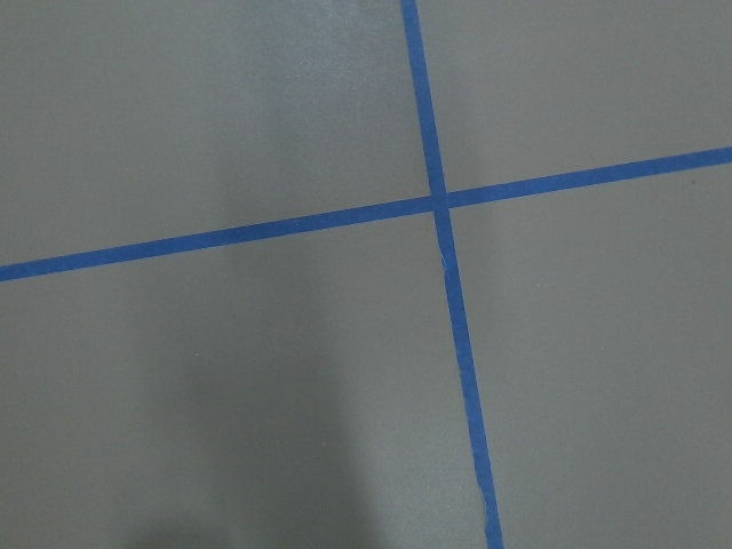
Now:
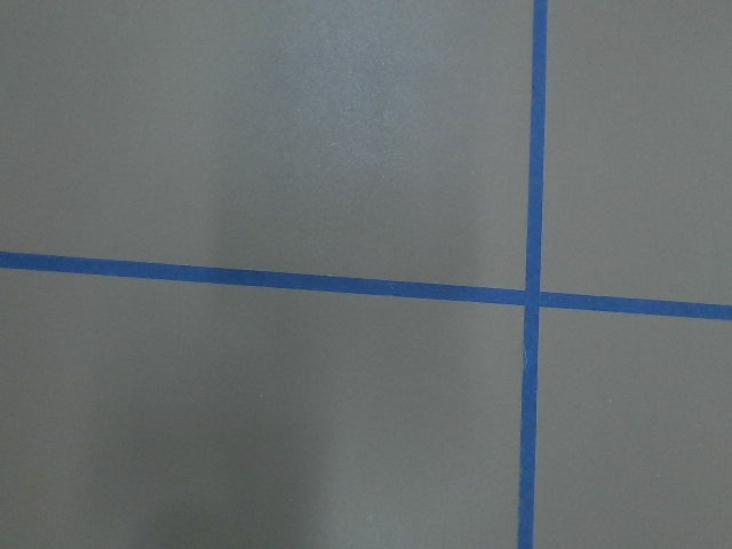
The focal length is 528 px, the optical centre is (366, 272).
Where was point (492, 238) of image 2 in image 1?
[387, 152]
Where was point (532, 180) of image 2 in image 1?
[416, 82]
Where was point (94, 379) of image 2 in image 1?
[49, 369]
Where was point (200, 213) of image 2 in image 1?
[103, 196]
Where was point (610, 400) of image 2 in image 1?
[537, 284]
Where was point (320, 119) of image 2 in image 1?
[193, 75]
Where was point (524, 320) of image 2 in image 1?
[435, 225]
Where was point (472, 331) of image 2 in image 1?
[387, 247]
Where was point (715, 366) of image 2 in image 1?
[642, 226]
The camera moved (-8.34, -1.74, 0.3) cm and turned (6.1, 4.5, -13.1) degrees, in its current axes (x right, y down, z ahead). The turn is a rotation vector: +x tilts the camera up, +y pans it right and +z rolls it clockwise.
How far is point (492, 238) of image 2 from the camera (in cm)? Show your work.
Match in image 1: (387, 152)
Lens distortion: small
Corrected for the turn = (387, 152) rotated by (-6.1, -4.5, 13.1) degrees = (366, 213)
Disparity in x = 366 - 492 = -126 px
Pixels from centre = 366 - 366 = 0 px
Depth = (focal length * move right - pixels from centre * move ahead) / disparity = (528 * (-8.34) - 0 * 0.3) / (-126) = (-4403.52 - 0) / (-126) = -4403.52 / (-126) = 34.9 cm
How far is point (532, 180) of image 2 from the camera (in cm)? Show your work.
Match in image 1: (416, 82)
Lens distortion: small
Corrected for the turn = (416, 82) rotated by (-6.1, -4.5, 13.1) degrees = (408, 155)
Disparity in x = 408 - 532 = -124 px
Pixels from centre = 408 - 366 = 42 px
Depth = (focal length * move right - pixels from centre * move ahead) / disparity = (528 * (-8.34) - 42 * 0.3) / (-124) = (-4403.52 - 12.6) / (-124) = -4416.12 / (-124) = 35.6 cm
